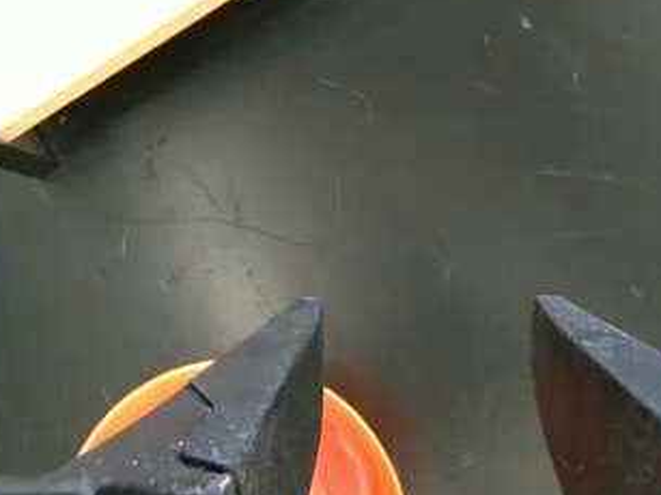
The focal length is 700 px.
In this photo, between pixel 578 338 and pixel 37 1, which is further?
pixel 37 1

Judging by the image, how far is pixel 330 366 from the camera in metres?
0.284

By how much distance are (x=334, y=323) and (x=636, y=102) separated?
0.507ft

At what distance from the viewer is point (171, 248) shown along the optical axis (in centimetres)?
29.8

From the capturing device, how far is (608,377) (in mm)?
78

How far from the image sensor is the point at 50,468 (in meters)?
0.293

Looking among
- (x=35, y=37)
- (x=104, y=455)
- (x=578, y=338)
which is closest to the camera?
(x=104, y=455)

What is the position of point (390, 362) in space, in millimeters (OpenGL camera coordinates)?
(24, -46, -281)

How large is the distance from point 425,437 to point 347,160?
0.116 meters

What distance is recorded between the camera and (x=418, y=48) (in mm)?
295

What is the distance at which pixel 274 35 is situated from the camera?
0.304 meters

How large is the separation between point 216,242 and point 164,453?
0.237 metres

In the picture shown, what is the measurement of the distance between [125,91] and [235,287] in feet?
0.328

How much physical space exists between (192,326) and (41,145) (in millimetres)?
102

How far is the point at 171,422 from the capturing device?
0.224ft

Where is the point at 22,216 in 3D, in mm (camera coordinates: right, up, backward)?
(-131, 14, -308)

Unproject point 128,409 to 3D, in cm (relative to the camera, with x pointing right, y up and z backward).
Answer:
(-7.5, -6.0, -26.9)

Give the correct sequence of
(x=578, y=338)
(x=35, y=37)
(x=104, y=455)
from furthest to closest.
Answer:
(x=35, y=37)
(x=578, y=338)
(x=104, y=455)

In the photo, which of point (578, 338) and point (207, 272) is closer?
point (578, 338)

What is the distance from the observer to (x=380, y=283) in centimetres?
28.5

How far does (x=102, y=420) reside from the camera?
0.952 ft

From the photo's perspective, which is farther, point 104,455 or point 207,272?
point 207,272

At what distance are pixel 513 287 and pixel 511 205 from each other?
0.109 ft
